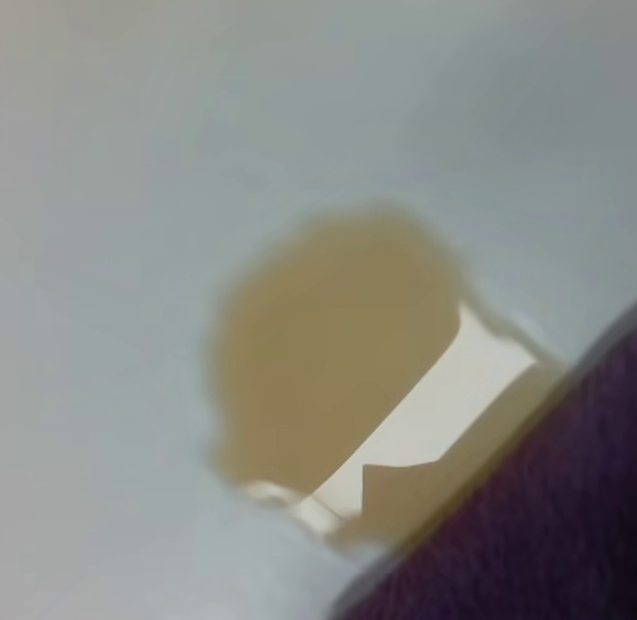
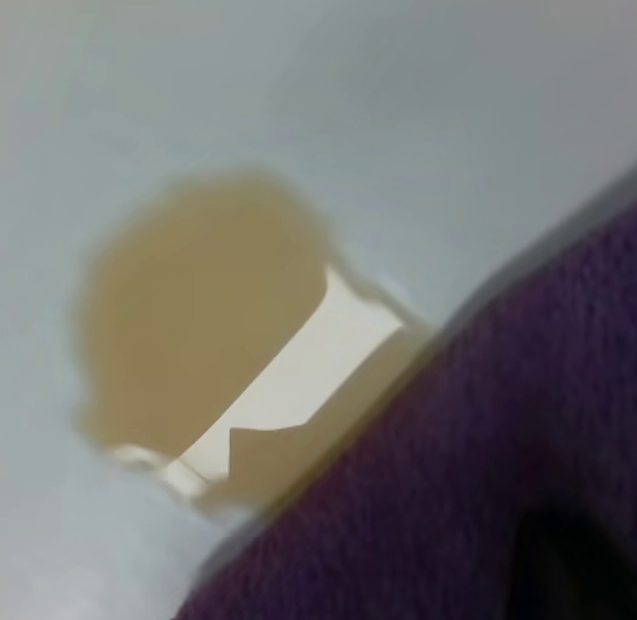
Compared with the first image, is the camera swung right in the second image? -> Yes.
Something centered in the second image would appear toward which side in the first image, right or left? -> Right.
